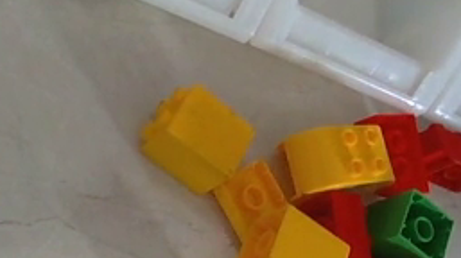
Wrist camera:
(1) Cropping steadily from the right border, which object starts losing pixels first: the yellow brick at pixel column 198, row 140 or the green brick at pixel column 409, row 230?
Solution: the green brick
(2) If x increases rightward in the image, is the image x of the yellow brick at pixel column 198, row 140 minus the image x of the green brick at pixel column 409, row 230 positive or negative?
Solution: negative
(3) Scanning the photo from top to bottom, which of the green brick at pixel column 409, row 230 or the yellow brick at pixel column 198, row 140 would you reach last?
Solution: the green brick
